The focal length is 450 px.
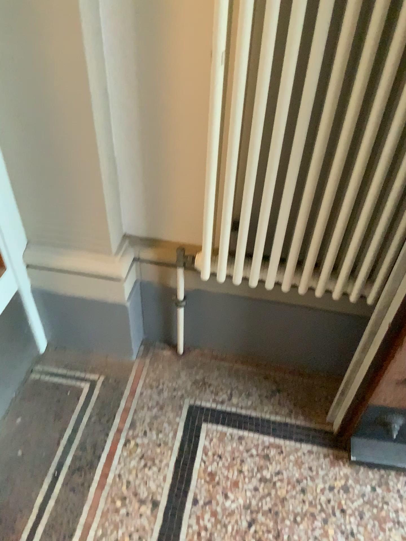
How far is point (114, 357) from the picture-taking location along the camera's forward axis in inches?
61.6

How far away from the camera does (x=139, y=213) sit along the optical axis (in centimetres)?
132

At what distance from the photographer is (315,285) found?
1.23 m

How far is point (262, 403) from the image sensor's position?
1.46 metres

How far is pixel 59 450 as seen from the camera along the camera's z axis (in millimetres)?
1321

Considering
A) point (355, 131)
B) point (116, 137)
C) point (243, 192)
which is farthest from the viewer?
point (116, 137)

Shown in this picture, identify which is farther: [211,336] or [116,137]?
[211,336]

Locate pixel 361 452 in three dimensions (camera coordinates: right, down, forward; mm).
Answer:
(469, 552, 1319)

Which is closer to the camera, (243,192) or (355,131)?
(355,131)

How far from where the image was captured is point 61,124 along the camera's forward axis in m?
1.06

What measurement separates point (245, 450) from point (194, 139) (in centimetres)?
92

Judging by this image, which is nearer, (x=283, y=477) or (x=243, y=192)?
(x=243, y=192)

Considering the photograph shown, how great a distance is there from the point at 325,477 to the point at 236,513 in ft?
0.92

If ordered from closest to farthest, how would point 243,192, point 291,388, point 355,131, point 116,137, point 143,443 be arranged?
1. point 355,131
2. point 243,192
3. point 116,137
4. point 143,443
5. point 291,388

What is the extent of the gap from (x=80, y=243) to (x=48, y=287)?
0.20 m

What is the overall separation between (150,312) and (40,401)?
1.47ft

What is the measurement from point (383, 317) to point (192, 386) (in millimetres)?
712

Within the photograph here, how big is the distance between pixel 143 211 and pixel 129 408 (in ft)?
2.07

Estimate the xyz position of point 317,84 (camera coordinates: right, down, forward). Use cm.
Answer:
(23, -36, 90)

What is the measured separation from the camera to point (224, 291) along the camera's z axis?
1.33m

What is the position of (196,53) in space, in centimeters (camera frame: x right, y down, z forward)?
(-1, -47, 99)

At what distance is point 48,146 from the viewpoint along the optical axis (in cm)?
111

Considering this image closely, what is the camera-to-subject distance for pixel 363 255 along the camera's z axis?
1.14 m
